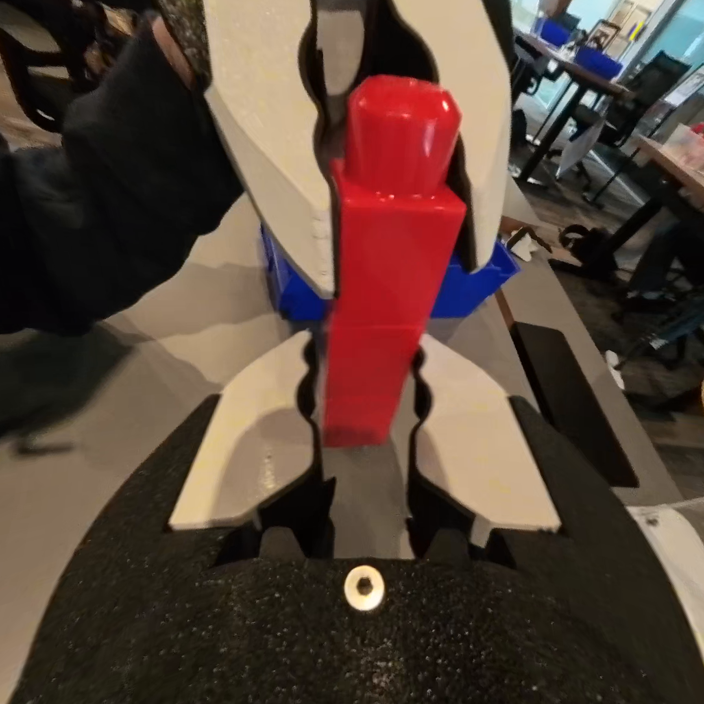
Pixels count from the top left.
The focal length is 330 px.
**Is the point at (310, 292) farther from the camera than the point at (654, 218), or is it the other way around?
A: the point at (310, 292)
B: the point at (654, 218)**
B

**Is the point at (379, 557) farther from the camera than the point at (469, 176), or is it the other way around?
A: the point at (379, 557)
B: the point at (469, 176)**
A

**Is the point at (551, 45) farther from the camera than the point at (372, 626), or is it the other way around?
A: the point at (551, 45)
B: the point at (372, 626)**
A

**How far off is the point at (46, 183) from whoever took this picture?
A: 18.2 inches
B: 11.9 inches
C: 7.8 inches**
C

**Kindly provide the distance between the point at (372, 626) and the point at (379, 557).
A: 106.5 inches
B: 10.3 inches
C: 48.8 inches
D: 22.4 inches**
B

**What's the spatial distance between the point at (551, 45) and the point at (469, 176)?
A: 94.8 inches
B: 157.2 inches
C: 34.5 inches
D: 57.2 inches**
B

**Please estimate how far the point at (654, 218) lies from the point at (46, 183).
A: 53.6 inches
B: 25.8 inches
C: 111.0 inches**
C

